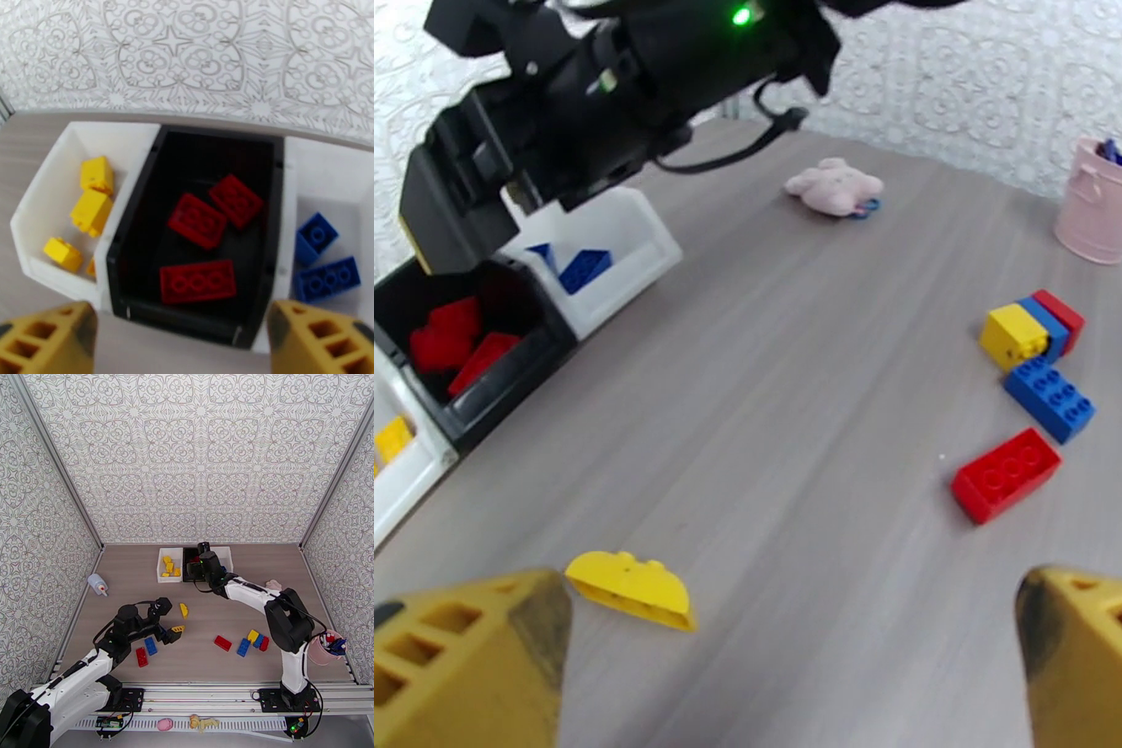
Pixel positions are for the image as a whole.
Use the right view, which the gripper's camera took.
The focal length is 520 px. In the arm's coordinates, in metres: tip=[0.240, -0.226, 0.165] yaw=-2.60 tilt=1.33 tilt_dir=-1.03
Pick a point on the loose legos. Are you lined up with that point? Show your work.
Loose legos: at (1030, 395)
Spot straight below the gripper: (789, 716)
Gap right in the picture ≈ 0.168 m
Gap up in the picture ≈ 0.187 m
Picture right, in the arm's axes = (cos(yaw), sin(yaw)) = (cos(-2.60), sin(-2.60)) = (-0.857, -0.516)
Picture up, in the arm's axes = (-sin(yaw), cos(yaw)) = (0.516, -0.857)
Move = gap right × picture right + gap up × picture up = 0.168 × (-0.857, -0.516) + 0.187 × (0.516, -0.857) = (-0.047, -0.247) m
Target = tip + move = (0.240, -0.226) + (-0.047, -0.247) = (0.193, -0.473) m
Distance to move = √((-0.047)² + (-0.247)²) = 0.251 m
Lined up (within 0.02 m)? 0.251 ≥ 0.02, so no
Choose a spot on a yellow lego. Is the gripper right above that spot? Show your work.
Yellow lego: at (630, 589)
Spot straight below the gripper: (789, 716)
Gap right in the picture ≈ -0.073 m
Gap up in the picture ≈ 0.053 m
Picture right, in the arm's axes = (cos(yaw), sin(yaw)) = (cos(-2.60), sin(-2.60)) = (-0.857, -0.516)
Picture up, in the arm's axes = (-sin(yaw), cos(yaw)) = (0.516, -0.857)
Move = gap right × picture right + gap up × picture up = -0.073 × (-0.857, -0.516) + 0.053 × (0.516, -0.857) = (0.090, -0.008) m
Target = tip + move = (0.240, -0.226) + (0.090, -0.008) = (0.330, -0.234) m
Distance to move = √(0.090² + (-0.008)²) = 0.090 m
Lined up (within 0.02 m)? 0.090 ≥ 0.02, so no
